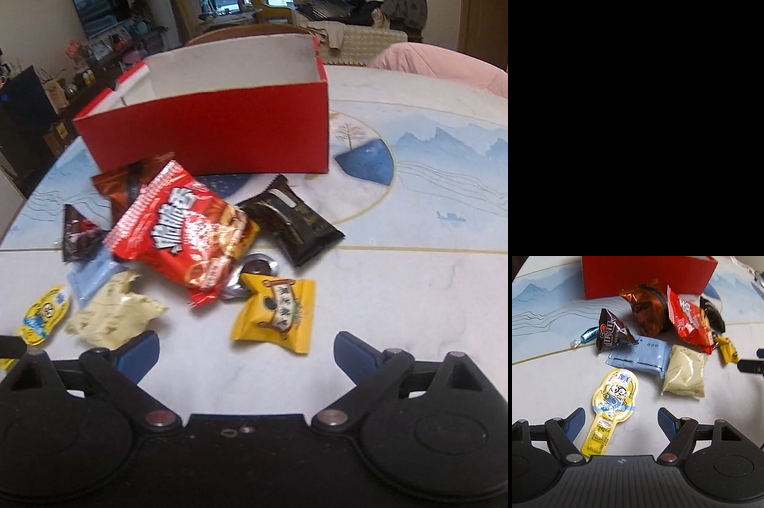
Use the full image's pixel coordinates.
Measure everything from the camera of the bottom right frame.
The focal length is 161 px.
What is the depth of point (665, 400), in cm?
21.6
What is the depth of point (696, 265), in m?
0.239
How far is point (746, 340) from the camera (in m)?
0.290
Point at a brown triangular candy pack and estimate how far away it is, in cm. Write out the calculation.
Location: (610, 332)
Opposite edges: (608, 310), (617, 346)
Apparent size = sqrt((617 - 608)^2 + (346 - 310)^2) = 37 px
Real size: about 5.2 cm
Depth = focal length * real size / apparent size = 161 * 5.2 / 37 = 22.6 cm
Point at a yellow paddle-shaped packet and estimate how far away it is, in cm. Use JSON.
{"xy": [611, 403], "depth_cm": 19.7}
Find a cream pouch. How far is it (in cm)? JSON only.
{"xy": [685, 373], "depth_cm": 19.3}
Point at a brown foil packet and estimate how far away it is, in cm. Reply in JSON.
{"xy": [647, 308], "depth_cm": 22.4}
